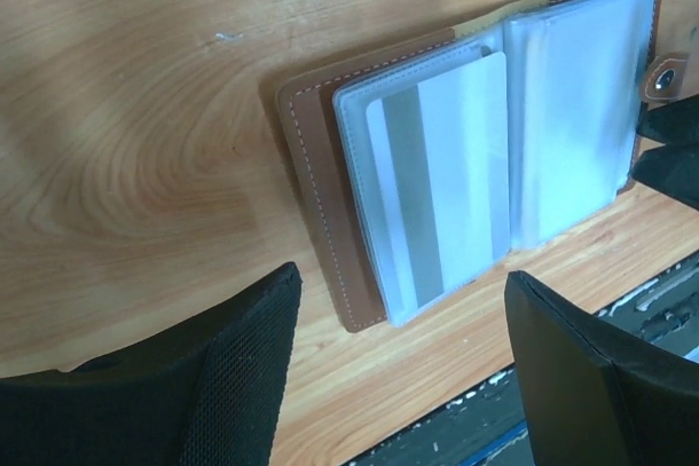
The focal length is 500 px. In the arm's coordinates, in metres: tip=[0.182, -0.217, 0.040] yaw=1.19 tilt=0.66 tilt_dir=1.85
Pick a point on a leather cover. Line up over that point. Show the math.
Leather cover: pixel (306, 113)
Going straight down, the gripper lands at: (373, 247)
Gap right in the picture ≈ -0.015 m
Gap up in the picture ≈ 0.045 m
Picture right, in the arm's axes = (cos(yaw), sin(yaw)) = (cos(1.19), sin(1.19)) = (0.372, 0.928)
Picture up, in the arm's axes = (-sin(yaw), cos(yaw)) = (-0.928, 0.372)
Move = gap right × picture right + gap up × picture up = -0.015 × (0.372, 0.928) + 0.045 × (-0.928, 0.372) = (-0.047, 0.003) m
Goal = tip + move = (0.182, -0.217) + (-0.047, 0.003) = (0.135, -0.214) m
Distance to move = √((-0.047)² + 0.003²) = 0.047 m
Lined up before moving (within 0.02 m)? 0.047 ≥ 0.02, so no
